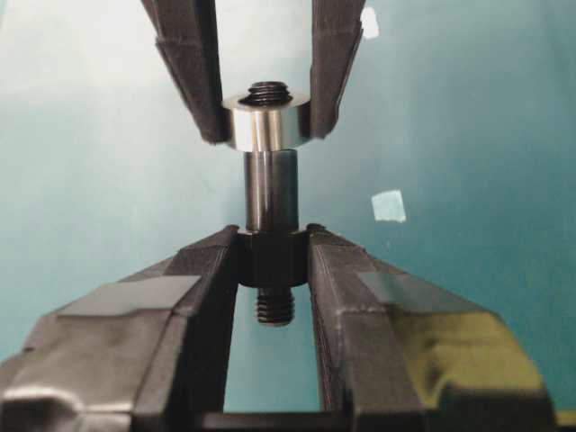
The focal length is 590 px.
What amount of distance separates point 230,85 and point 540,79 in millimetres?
128

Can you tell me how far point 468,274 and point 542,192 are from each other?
1.71 inches

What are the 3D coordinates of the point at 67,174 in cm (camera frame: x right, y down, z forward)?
(-9.3, -2.1, 25.0)

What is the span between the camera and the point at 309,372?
20.6cm

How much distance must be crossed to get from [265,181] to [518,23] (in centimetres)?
15.7

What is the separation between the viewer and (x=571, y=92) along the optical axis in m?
0.23

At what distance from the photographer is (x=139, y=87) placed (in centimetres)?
26.1

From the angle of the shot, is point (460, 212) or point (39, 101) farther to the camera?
point (39, 101)

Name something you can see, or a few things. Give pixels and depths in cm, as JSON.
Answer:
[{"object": "shaft", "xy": [271, 194], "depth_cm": 15.6}]

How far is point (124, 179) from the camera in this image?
9.64 inches

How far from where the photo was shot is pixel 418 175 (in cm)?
22.8

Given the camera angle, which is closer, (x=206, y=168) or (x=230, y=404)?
(x=230, y=404)

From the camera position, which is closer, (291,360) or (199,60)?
(199,60)

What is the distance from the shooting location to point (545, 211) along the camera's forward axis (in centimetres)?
21.6

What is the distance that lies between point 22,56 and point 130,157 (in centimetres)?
8.3

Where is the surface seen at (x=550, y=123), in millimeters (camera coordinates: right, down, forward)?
(104, -39, 229)

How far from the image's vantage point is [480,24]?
0.817 ft

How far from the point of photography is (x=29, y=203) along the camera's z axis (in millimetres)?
247
